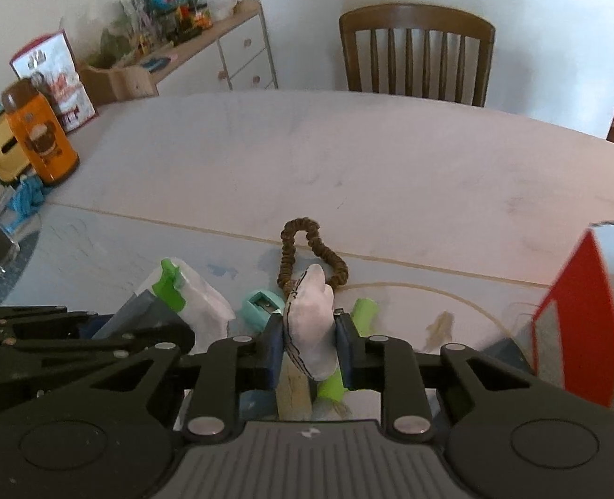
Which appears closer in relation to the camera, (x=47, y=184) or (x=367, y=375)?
(x=367, y=375)

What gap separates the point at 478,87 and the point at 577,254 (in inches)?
36.27

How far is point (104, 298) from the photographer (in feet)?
1.038

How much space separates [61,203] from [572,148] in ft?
2.458

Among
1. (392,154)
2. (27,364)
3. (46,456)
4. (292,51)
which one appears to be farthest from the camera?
(292,51)

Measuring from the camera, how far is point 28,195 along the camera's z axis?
436mm

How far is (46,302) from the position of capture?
1.059 ft

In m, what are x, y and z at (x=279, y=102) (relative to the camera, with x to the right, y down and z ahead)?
(-0.043, -0.228, 0.512)

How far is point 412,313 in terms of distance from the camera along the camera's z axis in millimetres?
264

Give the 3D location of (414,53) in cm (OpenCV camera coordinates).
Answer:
(32.7, -59.1, 90.8)

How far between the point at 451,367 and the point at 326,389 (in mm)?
158

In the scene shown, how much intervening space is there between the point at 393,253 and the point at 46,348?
0.269m

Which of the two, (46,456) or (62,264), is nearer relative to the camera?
(46,456)

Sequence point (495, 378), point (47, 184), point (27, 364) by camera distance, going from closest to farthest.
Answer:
point (495, 378)
point (27, 364)
point (47, 184)

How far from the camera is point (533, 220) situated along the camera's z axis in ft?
0.985

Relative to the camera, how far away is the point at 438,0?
32.08 inches

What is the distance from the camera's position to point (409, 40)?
880 mm

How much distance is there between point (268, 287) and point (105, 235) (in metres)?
0.231

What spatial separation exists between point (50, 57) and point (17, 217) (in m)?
0.340

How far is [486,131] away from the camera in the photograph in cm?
40.0

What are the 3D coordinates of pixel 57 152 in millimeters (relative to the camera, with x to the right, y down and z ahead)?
(-412, -157, 455)

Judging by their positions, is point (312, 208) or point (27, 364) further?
point (312, 208)

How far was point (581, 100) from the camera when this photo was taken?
85.3cm
